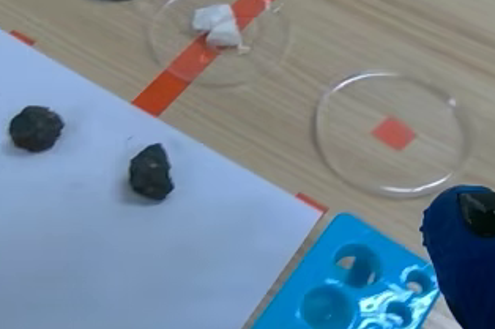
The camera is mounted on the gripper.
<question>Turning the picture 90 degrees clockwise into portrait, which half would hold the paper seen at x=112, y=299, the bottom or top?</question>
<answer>Top.</answer>
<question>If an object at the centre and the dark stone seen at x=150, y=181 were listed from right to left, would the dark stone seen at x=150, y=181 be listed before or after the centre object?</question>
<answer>After.</answer>
